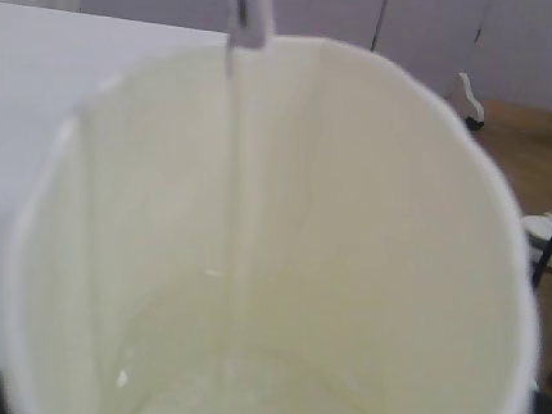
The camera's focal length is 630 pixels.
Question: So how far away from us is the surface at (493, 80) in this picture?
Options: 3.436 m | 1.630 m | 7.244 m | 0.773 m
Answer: 1.630 m

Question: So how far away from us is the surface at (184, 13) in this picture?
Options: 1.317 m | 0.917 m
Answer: 1.317 m

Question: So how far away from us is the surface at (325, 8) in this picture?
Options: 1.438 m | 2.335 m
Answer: 1.438 m

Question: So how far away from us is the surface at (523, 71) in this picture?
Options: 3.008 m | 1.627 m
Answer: 1.627 m

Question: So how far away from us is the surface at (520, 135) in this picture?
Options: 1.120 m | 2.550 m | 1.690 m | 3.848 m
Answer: 1.690 m

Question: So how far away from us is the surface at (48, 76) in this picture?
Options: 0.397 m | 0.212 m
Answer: 0.397 m

